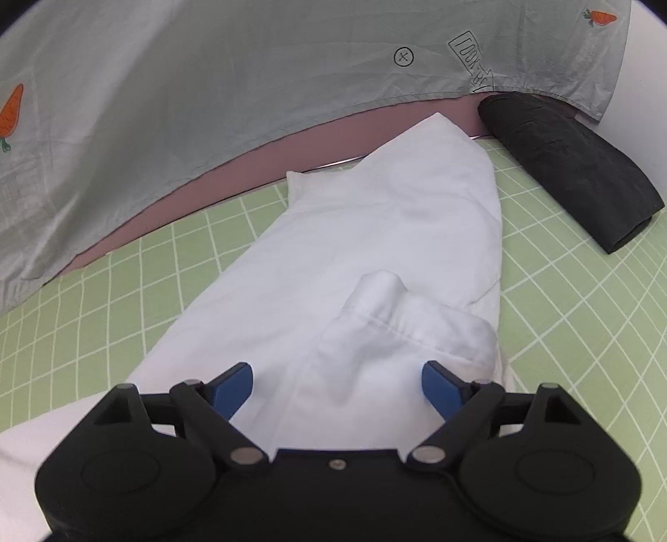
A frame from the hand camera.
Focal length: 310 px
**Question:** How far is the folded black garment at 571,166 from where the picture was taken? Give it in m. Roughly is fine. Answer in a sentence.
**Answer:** The estimated depth of the folded black garment at 571,166 from the camera is 0.29 m.

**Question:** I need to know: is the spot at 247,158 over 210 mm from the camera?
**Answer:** Yep.

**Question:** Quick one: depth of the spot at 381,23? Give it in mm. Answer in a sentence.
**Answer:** The spot at 381,23 sits 249 mm from the camera.

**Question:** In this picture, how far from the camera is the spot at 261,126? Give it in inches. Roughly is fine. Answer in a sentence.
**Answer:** The spot at 261,126 lies at roughly 11 in from the camera.

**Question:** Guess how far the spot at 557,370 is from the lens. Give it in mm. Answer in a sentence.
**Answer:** The spot at 557,370 is at a depth of 179 mm.

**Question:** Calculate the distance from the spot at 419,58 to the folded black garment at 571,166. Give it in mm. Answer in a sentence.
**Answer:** Going straight from the spot at 419,58 to the folded black garment at 571,166 covers 235 mm.

